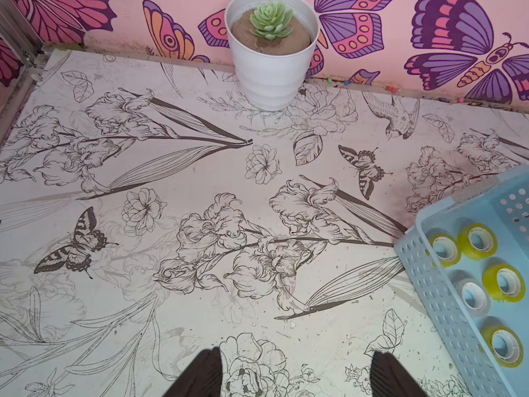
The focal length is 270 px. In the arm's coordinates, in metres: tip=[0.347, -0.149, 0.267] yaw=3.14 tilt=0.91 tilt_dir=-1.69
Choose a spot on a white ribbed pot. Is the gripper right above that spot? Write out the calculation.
White ribbed pot: pixel (271, 76)
Going straight down, the gripper lands at: (266, 353)
Gap right in the image ≈ -0.011 m
Gap up in the image ≈ 0.320 m
Image right, in the arm's axes = (cos(yaw), sin(yaw)) = (cos(3.14), sin(3.14)) = (-1.000, 0.002)
Image up, in the arm's axes = (-sin(yaw), cos(yaw)) = (-0.002, -1.000)
Move = gap right × image right + gap up × image up = -0.011 × (-1.000, 0.002) + 0.320 × (-0.002, -1.000) = (0.010, -0.320) m
New position = tip + move = (0.347, -0.149) + (0.010, -0.320) = (0.357, -0.469) m
Distance to move = √(0.010² + (-0.320)²) = 0.320 m
Lined up (within 0.02 m)? 0.320 ≥ 0.02, so no
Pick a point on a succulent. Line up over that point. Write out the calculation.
Succulent: pixel (271, 17)
Going straight down, the gripper lands at: (266, 353)
Gap right in the image ≈ -0.015 m
Gap up in the image ≈ 0.378 m
Image right, in the arm's axes = (cos(yaw), sin(yaw)) = (cos(3.14), sin(3.14)) = (-1.000, 0.002)
Image up, in the arm's axes = (-sin(yaw), cos(yaw)) = (-0.002, -1.000)
Move = gap right × image right + gap up × image up = -0.015 × (-1.000, 0.002) + 0.378 × (-0.002, -1.000) = (0.014, -0.378) m
New position = tip + move = (0.347, -0.149) + (0.014, -0.378) = (0.361, -0.527) m
Distance to move = √(0.014² + (-0.378)²) = 0.378 m
Lined up already (within 0.02 m)? 0.378 ≥ 0.02, so no
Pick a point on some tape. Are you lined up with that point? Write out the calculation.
Tape: pixel (504, 283)
Going straight down, the gripper lands at: (266, 353)
Gap right in the image ≈ 0.337 m
Gap up in the image ≈ 0.082 m
Image right, in the arm's axes = (cos(yaw), sin(yaw)) = (cos(3.14), sin(3.14)) = (-1.000, 0.002)
Image up, in the arm's axes = (-sin(yaw), cos(yaw)) = (-0.002, -1.000)
Move = gap right × image right + gap up × image up = 0.337 × (-1.000, 0.002) + 0.082 × (-0.002, -1.000) = (-0.337, -0.081) m
New position = tip + move = (0.347, -0.149) + (-0.337, -0.081) = (0.010, -0.230) m
Distance to move = √((-0.337)² + (-0.081)²) = 0.347 m
Lined up (within 0.02 m)? 0.347 ≥ 0.02, so no
